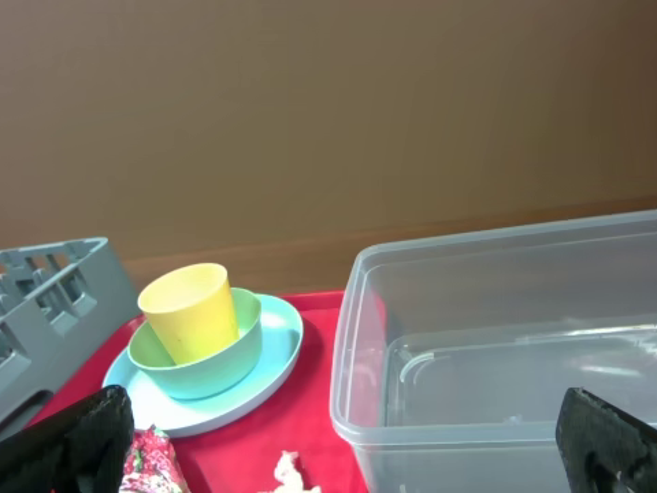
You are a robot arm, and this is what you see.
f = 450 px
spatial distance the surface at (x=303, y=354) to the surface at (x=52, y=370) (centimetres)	23.0
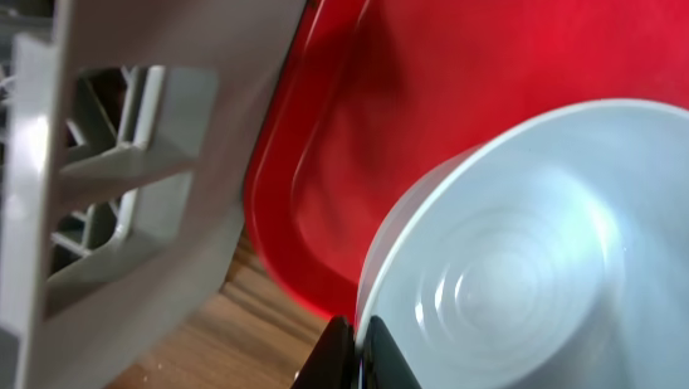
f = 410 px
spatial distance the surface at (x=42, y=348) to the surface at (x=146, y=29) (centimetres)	7.9
